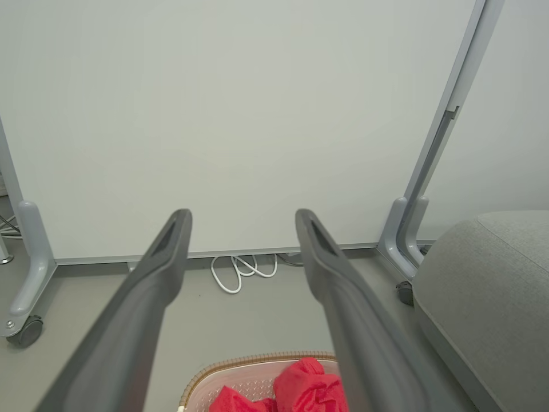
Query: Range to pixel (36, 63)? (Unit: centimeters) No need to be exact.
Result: It's 44 cm away.
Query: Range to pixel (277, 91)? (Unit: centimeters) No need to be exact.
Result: It's 58 cm away.
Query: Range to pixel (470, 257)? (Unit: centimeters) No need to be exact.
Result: It's 53 cm away.
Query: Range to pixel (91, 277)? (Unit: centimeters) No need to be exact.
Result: It's 71 cm away.
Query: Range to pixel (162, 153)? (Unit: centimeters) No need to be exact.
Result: It's 58 cm away.
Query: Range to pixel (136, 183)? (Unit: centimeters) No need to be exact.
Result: It's 60 cm away.
